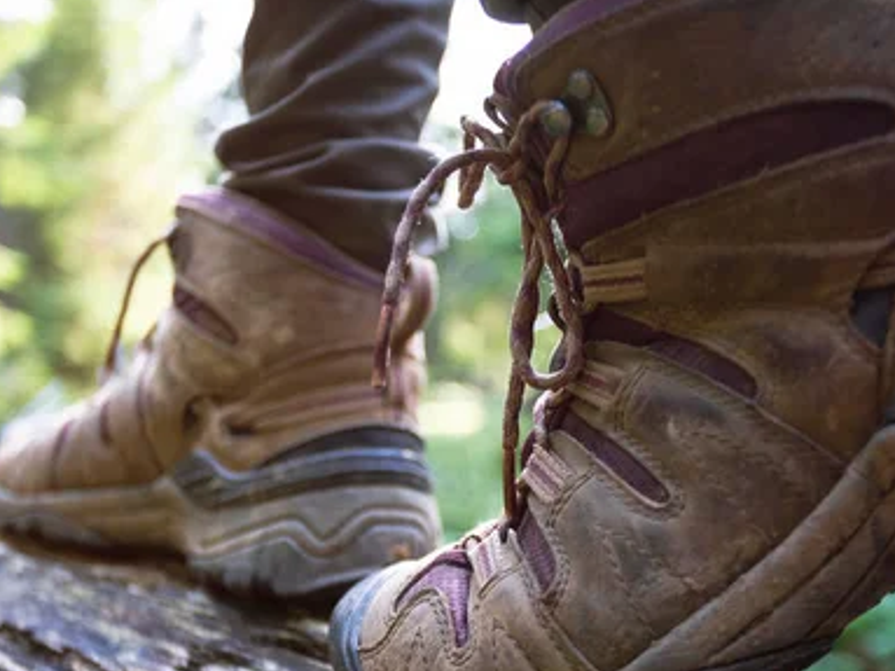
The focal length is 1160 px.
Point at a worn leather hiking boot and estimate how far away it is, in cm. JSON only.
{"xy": [244, 419], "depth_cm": 53.8}
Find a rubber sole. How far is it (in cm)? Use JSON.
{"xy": [241, 529], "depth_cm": 52.9}
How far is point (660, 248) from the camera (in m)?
0.334
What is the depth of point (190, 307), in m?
0.548
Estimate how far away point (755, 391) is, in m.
0.327
